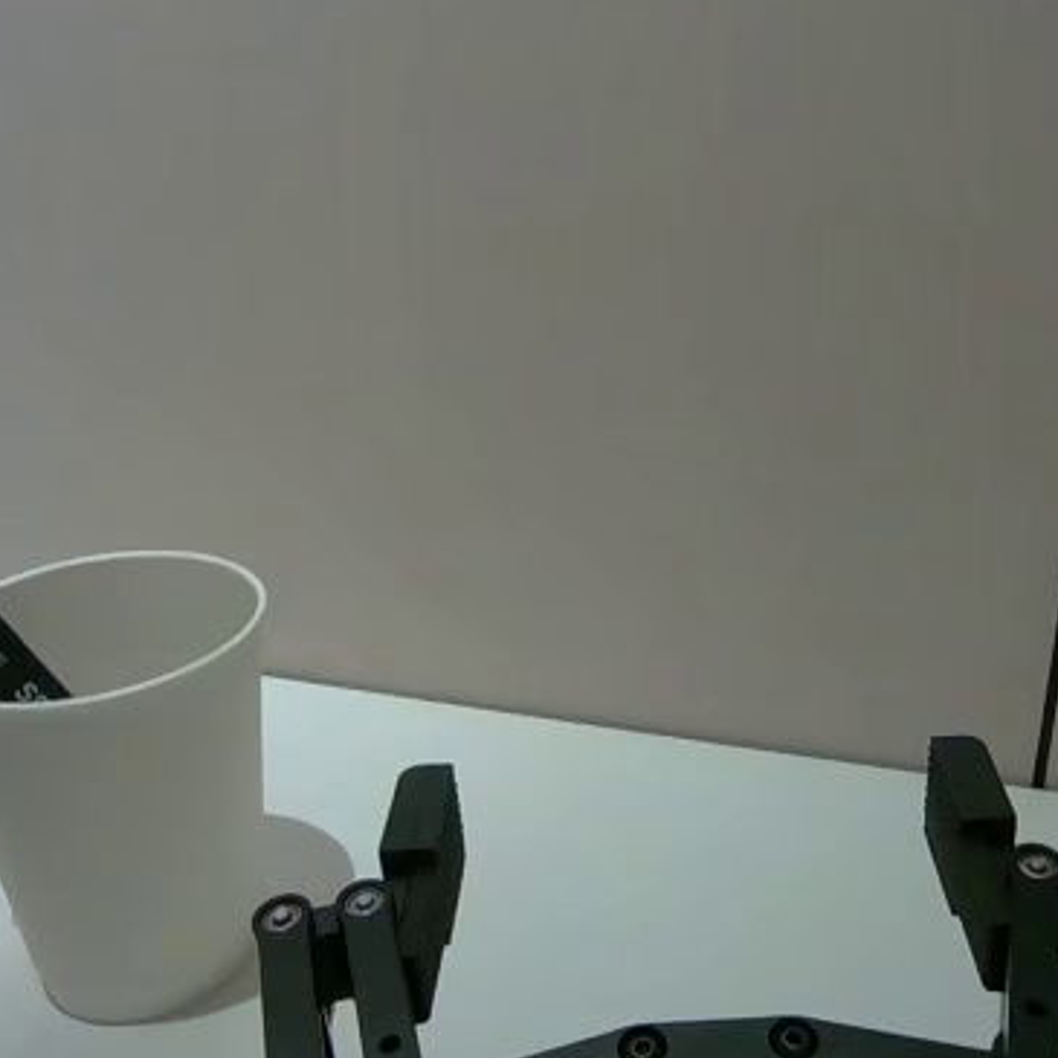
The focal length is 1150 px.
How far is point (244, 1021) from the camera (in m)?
0.328
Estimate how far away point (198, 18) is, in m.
0.405
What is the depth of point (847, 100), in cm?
36.4
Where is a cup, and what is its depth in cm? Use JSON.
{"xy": [108, 778], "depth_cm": 28.6}
